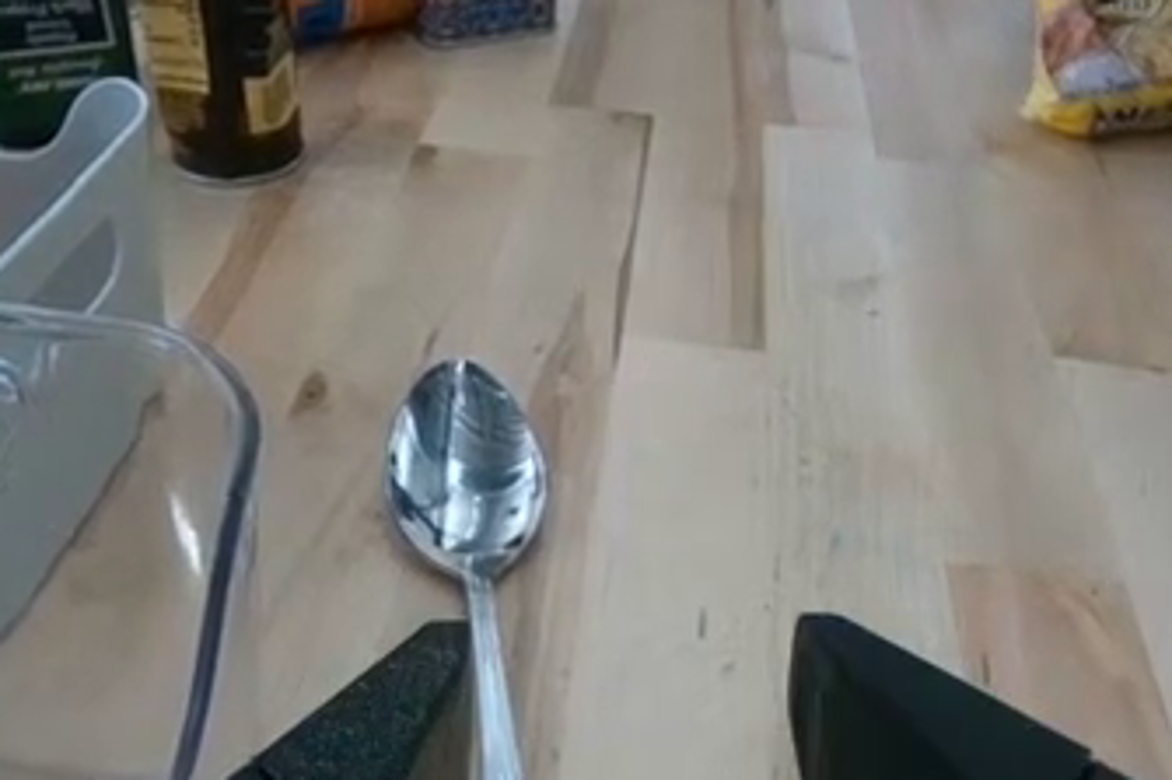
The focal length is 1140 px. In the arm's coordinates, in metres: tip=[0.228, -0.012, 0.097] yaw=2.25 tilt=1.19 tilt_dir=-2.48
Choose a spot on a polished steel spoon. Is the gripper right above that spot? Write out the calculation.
Polished steel spoon: at (470, 491)
Going straight down, the gripper lands: below the image
Error right in the image ~ -0.022 m
Error up in the image ~ 0.128 m
Image right, in the arm's axes = (cos(yaw), sin(yaw)) = (cos(2.25), sin(2.25)) = (-0.628, 0.778)
Image up, in the arm's axes = (-sin(yaw), cos(yaw)) = (-0.778, -0.628)
Move = error right * image right + error up * image up = -0.022 * (-0.628, 0.778) + 0.128 * (-0.778, -0.628) = (-0.086, -0.098) m
Goal = tip + move = (0.228, -0.012) + (-0.086, -0.098) = (0.142, -0.110) m
Distance to move = sqrt((-0.086)**2 + (-0.098)**2) = 0.130 m
Lined up (within 0.02 m)? 0.130 >= 0.02, so no
